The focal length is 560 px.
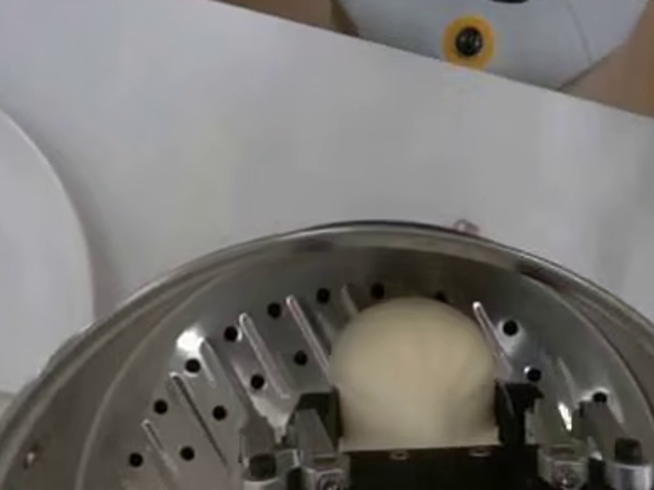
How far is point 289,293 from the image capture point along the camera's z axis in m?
0.247

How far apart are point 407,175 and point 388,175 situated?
13mm

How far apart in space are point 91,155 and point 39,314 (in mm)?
115

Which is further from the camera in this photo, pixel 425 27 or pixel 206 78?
pixel 425 27

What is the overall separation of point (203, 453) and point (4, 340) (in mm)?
224

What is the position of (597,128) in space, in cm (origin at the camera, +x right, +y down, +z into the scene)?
(19.1, -8.2, 37.6)

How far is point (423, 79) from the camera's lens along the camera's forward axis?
38.7 cm

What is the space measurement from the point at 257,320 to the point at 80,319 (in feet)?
0.659

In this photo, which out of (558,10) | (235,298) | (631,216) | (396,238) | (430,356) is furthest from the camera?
(558,10)

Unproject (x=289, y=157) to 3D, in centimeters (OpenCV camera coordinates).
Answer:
(-2.5, -6.0, 39.6)

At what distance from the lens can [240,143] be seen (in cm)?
39.7

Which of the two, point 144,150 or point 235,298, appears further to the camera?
point 144,150

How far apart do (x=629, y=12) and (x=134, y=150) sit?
2.716 ft

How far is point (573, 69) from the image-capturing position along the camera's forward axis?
2.860 ft

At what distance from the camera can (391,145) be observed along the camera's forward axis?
390mm

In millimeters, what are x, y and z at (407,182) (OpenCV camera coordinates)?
(57, -44, 390)

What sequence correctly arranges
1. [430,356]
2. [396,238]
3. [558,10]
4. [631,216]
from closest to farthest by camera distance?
[396,238]
[430,356]
[631,216]
[558,10]

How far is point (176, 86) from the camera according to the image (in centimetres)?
39.8

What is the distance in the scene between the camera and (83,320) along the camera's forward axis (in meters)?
0.396

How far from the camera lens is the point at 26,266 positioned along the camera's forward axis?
1.320 ft

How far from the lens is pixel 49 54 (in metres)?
0.402

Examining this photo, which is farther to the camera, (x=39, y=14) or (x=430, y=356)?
(x=39, y=14)

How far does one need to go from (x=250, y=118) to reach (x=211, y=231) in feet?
0.273
